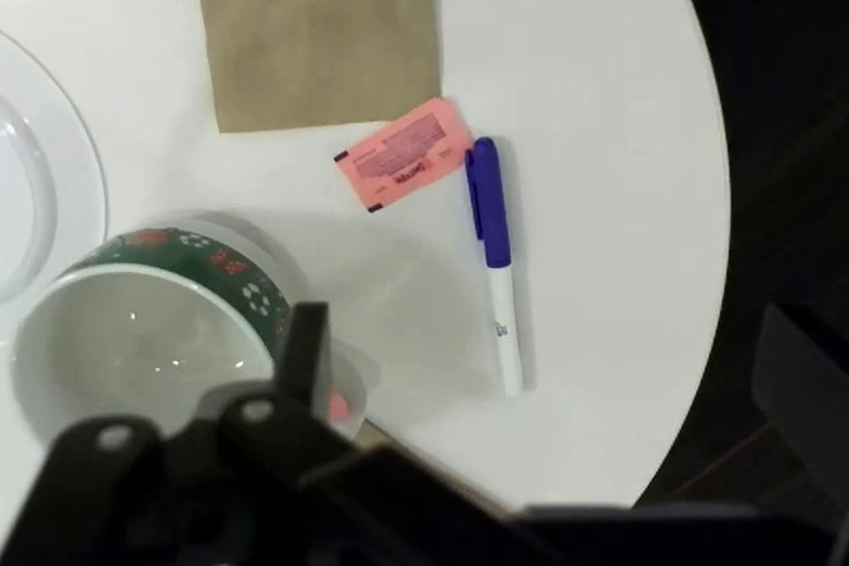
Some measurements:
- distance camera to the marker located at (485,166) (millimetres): 371
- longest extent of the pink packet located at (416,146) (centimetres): 6
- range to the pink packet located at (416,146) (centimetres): 38
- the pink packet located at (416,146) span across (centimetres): 3
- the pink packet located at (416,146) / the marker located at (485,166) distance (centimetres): 3
